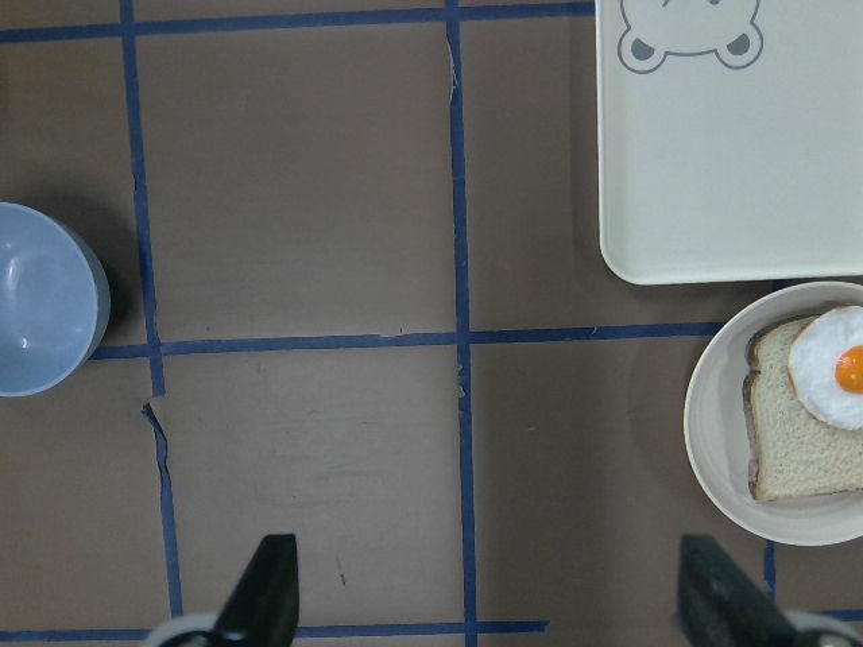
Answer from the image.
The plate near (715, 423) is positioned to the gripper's right.
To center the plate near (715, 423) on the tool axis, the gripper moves 8.0 in right and 2.0 in down.
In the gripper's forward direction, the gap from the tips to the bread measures 11.9 in.
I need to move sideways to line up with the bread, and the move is 10.4 in right.
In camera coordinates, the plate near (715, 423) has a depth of 18.9 in.
